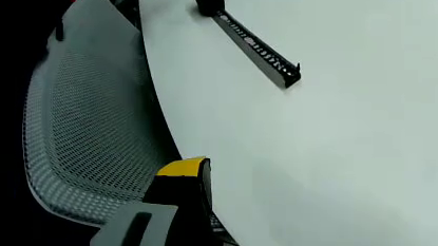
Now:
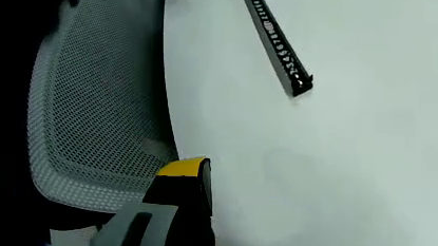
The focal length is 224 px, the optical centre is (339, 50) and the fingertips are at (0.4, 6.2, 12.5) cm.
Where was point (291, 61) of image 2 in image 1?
[277, 60]
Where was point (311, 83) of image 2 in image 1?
[299, 73]
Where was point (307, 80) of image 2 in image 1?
[295, 71]
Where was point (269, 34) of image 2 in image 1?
[251, 45]
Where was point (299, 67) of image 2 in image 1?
[285, 62]
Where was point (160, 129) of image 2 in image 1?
[157, 146]
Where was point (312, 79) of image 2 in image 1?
[299, 69]
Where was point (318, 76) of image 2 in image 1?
[302, 69]
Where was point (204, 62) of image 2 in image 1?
[193, 79]
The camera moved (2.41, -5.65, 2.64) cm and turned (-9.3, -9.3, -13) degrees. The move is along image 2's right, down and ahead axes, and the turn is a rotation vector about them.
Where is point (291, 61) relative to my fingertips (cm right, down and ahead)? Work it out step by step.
Match in image 1: (277, 60)
Lens distortion: small
Without the rotation = (277, 60) rotated by (9.3, 9.3, 13) degrees = (318, 14)
Shift in y = 14 - 61 = -47 px
Pixels from centre = 14 - 50 = -36 px
Depth = (focal length · move down - pixels from centre · move ahead) / shift = (224 · (-5.65) - (-36) · 2.64) / (-47) = (-1265.6 - (-95.04)) / (-47) = -1170.56 / (-47) = 24.9 cm
Right of the camera = (x - centre x) · depth / focal length = (291 - 339) · 24.9 / 224 = -5.3 cm
Down from the camera = (y - centre y) · depth / focal length = (61 - 50) · 24.9 / 224 = 1.2 cm
Offset = (right, down, depth) - fingertips = (-5.3, 1.2, 24.9) - (0.4, 6.2, 12.5) = (-5.7, -5.0, 12.4) cm
If I closed now, would that point be between the fingertips? no
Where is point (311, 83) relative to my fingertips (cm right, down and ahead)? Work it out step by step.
Match in image 1: (299, 73)
Lens distortion: small
Without the rotation = (299, 73) rotated by (9.3, 9.3, 13) degrees = (336, 31)
Shift in y = 31 - 83 = -52 px
Pixels from centre = 31 - 50 = -19 px
Depth = (focal length · move down - pixels from centre · move ahead) / shift = (224 · (-5.65) - (-19) · 2.64) / (-52) = (-1265.6 - (-50.16)) / (-52) = -1215.44 / (-52) = 23.4 cm
Right of the camera = (x - centre x) · depth / focal length = (311 - 339) · 23.4 / 224 = -2.9 cm
Down from the camera = (y - centre y) · depth / focal length = (83 - 50) · 23.4 / 224 = 3.4 cm
Offset = (right, down, depth) - fingertips = (-2.9, 3.4, 23.4) - (0.4, 6.2, 12.5) = (-3.3, -2.8, 10.9) cm
If I closed now, would that point be between the fingertips? no
